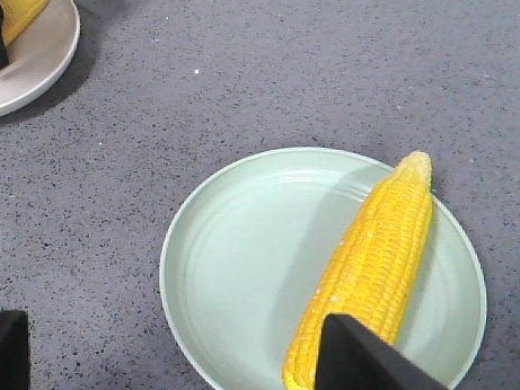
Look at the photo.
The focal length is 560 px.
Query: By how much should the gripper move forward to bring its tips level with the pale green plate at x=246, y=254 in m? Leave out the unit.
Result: 0.238
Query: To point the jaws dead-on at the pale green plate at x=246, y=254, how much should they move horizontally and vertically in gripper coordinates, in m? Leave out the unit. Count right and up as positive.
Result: 0.049, -0.090
